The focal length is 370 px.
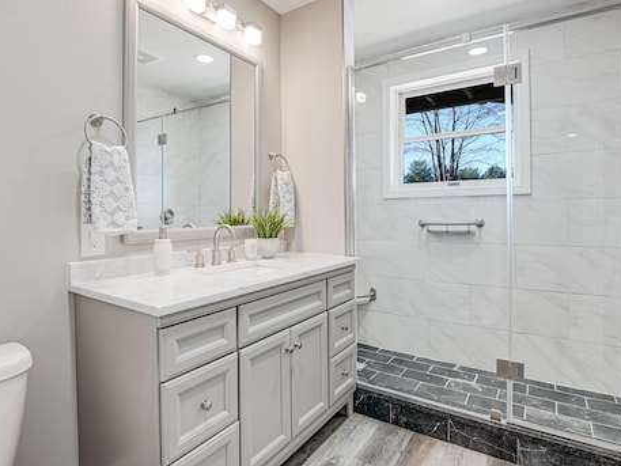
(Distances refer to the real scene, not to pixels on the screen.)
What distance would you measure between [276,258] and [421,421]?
1166mm

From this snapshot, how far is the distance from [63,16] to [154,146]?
1.87ft

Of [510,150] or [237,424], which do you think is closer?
[237,424]

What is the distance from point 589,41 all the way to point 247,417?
2.73 metres

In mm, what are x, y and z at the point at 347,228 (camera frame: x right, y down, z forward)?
(224, -31, 2246)

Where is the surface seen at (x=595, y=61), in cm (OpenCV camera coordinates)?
(170, -102, 212)

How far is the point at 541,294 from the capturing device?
2.38 meters

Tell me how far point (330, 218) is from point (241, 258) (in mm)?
597

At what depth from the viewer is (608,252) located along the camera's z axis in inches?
85.5

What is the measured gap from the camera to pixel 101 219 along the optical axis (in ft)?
4.54

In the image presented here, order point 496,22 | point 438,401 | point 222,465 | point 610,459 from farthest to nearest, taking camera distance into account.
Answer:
point 496,22
point 438,401
point 610,459
point 222,465

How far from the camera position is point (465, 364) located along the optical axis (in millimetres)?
2635

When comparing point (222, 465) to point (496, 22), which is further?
point (496, 22)

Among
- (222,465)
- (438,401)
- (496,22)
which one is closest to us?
(222,465)

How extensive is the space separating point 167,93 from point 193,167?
0.38 m

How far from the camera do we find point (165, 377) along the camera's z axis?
3.70 feet

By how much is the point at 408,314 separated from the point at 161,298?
6.92 ft

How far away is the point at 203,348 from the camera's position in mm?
1243

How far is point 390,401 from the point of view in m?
2.09

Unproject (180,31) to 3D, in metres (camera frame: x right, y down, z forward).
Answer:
(-0.65, -1.01, 1.77)

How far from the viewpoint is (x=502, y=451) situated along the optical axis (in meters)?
1.79

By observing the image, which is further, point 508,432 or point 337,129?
point 337,129

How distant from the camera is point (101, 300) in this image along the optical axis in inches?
50.6
